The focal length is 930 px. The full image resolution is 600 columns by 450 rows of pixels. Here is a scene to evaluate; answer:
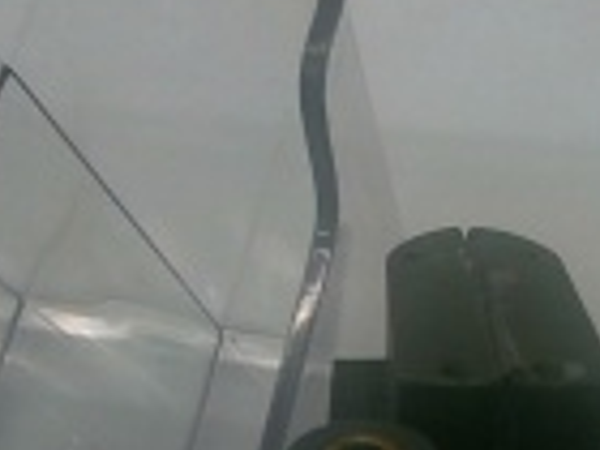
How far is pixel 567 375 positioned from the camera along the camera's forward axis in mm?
84

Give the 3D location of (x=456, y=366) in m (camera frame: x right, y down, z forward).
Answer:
(0.015, 0.013, 0.087)

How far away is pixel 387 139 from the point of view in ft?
0.701

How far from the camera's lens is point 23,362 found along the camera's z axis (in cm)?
19.1

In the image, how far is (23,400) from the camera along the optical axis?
187mm

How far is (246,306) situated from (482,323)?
0.100 m

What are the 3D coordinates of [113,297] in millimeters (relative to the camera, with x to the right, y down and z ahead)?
(-38, 16, 198)

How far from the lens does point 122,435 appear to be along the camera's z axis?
0.178 m

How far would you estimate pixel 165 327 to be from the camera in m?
0.192

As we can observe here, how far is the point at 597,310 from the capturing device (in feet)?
0.579

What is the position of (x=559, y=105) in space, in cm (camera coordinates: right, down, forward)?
(5.9, -2.7, 21.1)

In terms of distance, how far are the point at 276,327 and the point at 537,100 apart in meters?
0.081

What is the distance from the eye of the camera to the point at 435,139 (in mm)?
211

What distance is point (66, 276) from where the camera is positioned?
0.649 ft
